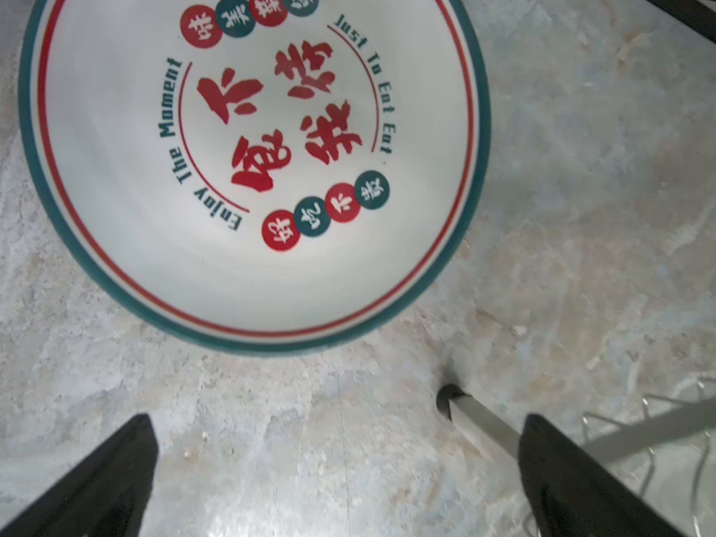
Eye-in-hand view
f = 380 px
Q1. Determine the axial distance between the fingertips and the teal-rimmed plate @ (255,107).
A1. 0.124 m.

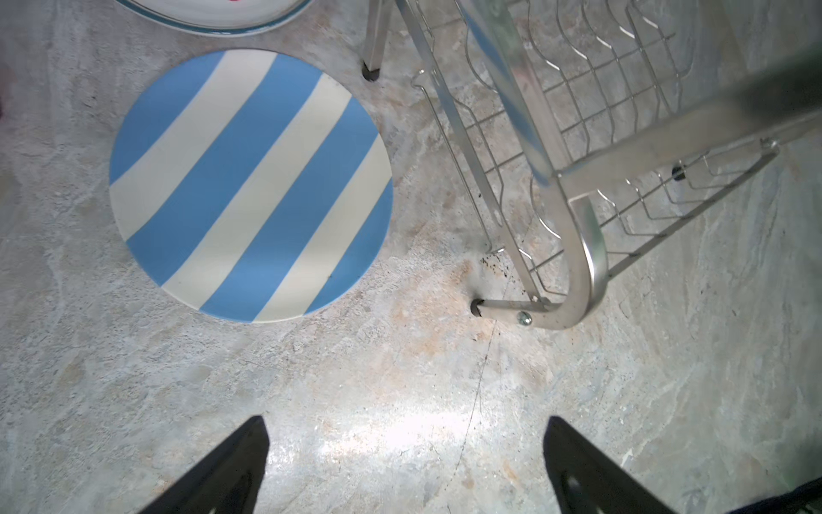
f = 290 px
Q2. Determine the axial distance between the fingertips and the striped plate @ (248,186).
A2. 0.173 m.

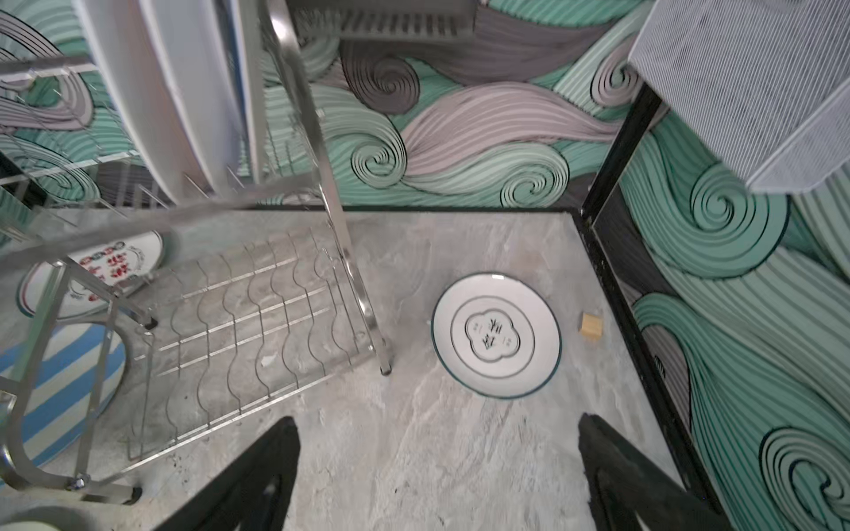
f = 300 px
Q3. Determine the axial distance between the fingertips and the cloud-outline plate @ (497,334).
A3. 0.311 m.

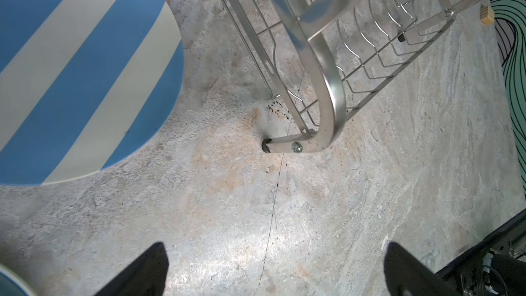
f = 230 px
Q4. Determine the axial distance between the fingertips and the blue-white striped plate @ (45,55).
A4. 0.131 m.

